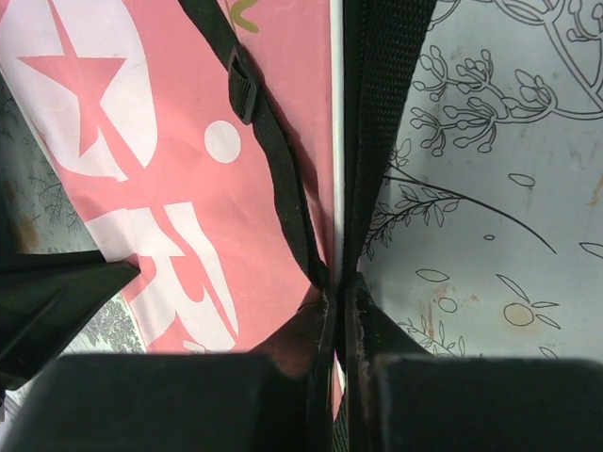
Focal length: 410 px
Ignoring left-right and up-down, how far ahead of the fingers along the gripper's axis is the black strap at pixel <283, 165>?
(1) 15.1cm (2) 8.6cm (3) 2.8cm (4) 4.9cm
(3)
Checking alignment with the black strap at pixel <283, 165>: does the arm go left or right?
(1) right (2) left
(2)
